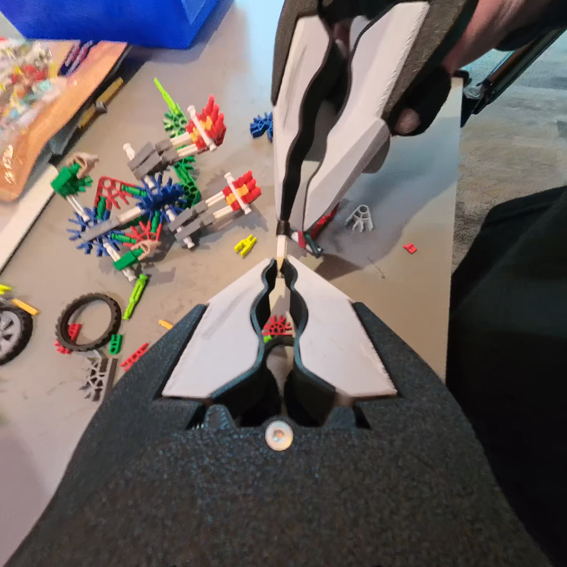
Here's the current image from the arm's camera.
When you look at this photo, can you tell me which of the two, pixel <455, 26> or pixel <319, 400>, is positioned farther away from the camera that took it?
(A) pixel <319, 400>
(B) pixel <455, 26>
=> B
Estimate depth: pixel <552, 91>.
(A) 301.6 cm
(B) 159.2 cm
=> B
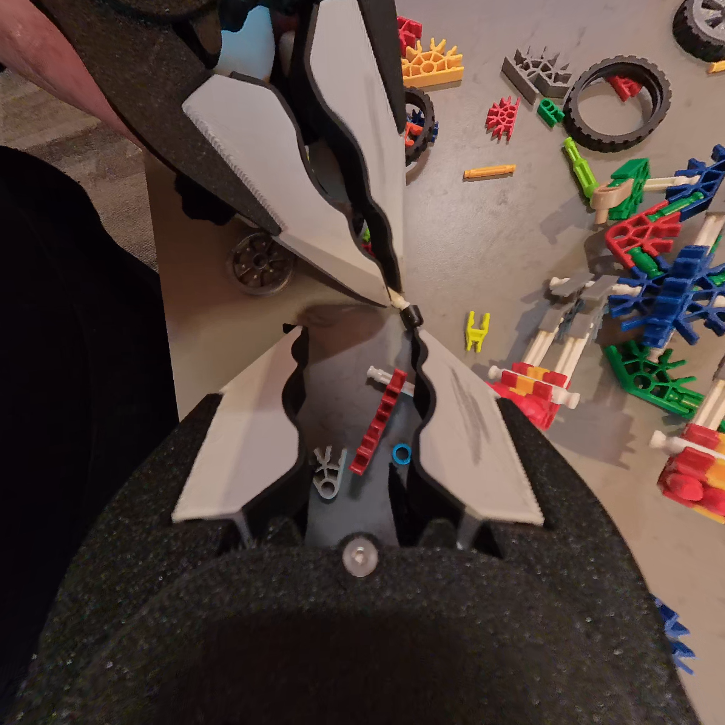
When you look at this photo, can you tell me which of the two, pixel <132, 360> or pixel <723, 394>, is positioned farther away from the camera that took it?
(A) pixel <723, 394>
(B) pixel <132, 360>
=> B
Estimate depth: pixel <71, 298>.
(A) 30.1 cm
(B) 14.9 cm
=> B
